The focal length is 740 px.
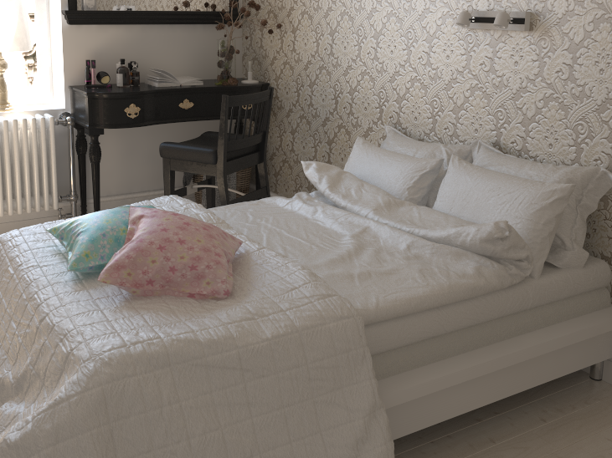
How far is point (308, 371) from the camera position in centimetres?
185

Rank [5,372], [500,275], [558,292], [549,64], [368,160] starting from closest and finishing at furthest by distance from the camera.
[5,372]
[500,275]
[558,292]
[549,64]
[368,160]

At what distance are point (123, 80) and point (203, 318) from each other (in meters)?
2.49

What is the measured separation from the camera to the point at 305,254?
2.43 meters

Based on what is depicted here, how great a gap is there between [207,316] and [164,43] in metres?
2.80

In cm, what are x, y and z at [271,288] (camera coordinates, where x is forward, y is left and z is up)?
(202, 9, -16)

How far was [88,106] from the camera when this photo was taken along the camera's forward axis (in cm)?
380

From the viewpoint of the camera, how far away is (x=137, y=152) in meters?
4.39

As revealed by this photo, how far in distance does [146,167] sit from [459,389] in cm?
276

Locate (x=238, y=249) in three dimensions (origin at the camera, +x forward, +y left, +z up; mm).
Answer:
(2330, 212, -62)

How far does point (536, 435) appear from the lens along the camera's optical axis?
7.74 ft

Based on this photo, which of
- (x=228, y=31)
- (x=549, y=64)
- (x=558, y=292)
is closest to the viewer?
(x=558, y=292)

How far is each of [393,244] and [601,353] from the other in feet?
2.61

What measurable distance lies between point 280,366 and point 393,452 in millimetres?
369

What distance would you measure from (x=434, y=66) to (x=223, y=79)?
1.55 metres

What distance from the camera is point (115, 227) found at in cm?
221

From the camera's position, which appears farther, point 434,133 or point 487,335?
point 434,133

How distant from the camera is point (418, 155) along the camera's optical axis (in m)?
3.06

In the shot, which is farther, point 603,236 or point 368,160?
point 368,160

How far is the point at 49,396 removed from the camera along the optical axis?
5.72 feet

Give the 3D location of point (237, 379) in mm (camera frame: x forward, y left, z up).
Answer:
(1779, 161, -347)

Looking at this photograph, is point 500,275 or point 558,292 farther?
point 558,292

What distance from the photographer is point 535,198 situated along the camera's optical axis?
243 centimetres
